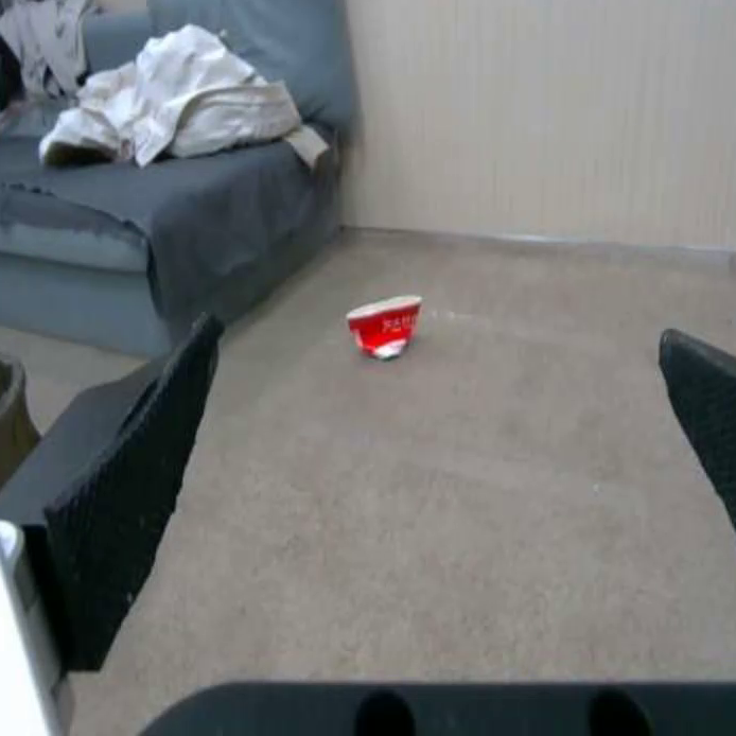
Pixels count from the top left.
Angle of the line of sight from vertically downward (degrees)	63
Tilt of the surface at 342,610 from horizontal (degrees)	0
